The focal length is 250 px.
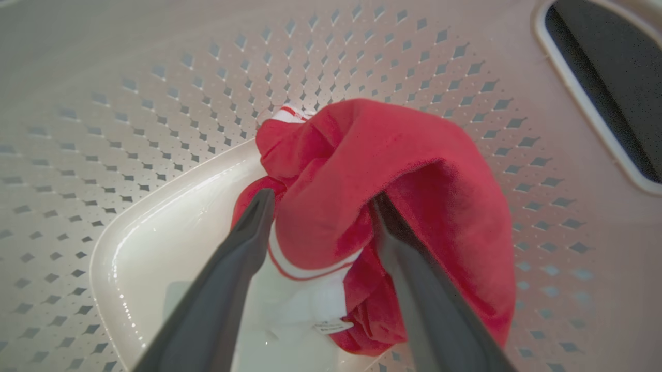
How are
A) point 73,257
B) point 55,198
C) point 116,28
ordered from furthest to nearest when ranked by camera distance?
point 73,257 > point 55,198 > point 116,28

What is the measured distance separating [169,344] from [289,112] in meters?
0.155

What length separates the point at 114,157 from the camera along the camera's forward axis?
12.9 centimetres

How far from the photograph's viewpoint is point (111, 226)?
0.163 meters

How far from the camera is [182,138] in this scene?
0.148 meters

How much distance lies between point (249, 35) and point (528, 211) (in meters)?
0.170

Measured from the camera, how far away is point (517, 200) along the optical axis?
0.459 feet

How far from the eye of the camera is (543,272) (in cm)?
13.1

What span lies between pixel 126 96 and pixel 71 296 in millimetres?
138

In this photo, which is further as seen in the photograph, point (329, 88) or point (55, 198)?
point (329, 88)

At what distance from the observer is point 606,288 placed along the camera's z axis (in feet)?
0.346

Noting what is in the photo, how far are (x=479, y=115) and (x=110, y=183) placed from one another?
0.212 meters

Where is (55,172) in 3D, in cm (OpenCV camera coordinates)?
(-12.8, -0.3, 11.1)

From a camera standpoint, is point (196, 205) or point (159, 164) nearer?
point (159, 164)

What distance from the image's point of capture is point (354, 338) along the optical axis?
0.489ft

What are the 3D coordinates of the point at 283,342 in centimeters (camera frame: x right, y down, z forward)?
(-3.3, 11.5, 17.5)

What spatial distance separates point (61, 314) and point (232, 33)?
0.188m

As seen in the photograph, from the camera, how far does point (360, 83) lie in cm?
17.4

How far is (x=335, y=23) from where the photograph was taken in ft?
0.425

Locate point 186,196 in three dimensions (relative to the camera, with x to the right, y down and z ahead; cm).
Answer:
(-10.5, 1.3, 18.4)

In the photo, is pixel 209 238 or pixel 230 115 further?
pixel 209 238

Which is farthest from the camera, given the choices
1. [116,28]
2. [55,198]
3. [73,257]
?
[73,257]

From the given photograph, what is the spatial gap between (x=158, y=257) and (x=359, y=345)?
0.148m
